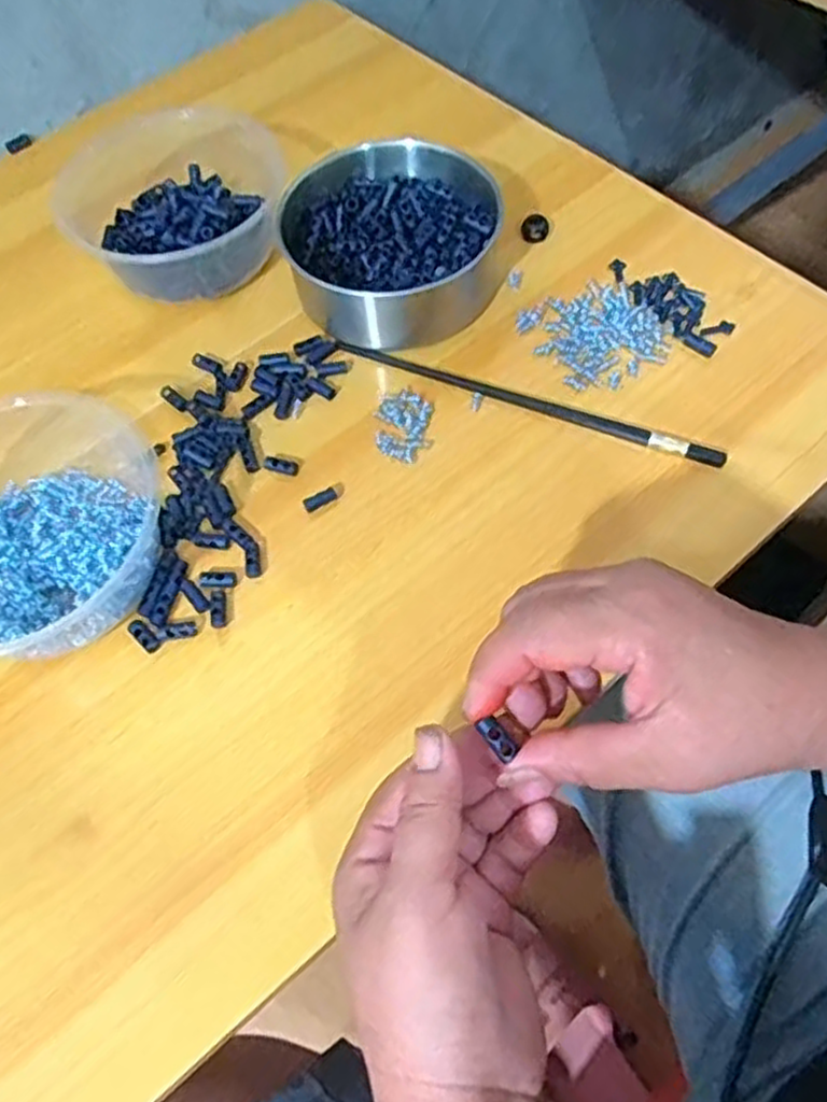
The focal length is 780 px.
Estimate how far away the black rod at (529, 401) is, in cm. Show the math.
Opposite edges: (337, 345), (725, 462)
Actual size ≈ 23.1 cm
Apparent size = √((725 - 337)² + (462 - 345)²) = 405 px
Distance from the camera = focal length × actual size / apparent size = 780 × 23.1 / 405 = 44.5 cm
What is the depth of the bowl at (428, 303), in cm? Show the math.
Opposite edges: (276, 226), (503, 226)
Actual size ≈ 13.7 cm
Apparent size = 503 - 276 = 227 px
Distance from the camera = focal length × actual size / apparent size = 780 × 13.7 / 227 = 47.1 cm
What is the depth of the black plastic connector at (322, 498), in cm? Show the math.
Opposite edges: (303, 509), (343, 489)
Actual size ≈ 2.4 cm
Apparent size = √((343 - 303)² + (509 - 489)²) = 45 px
Distance from the camera = focal length × actual size / apparent size = 780 × 2.4 / 45 = 41.6 cm
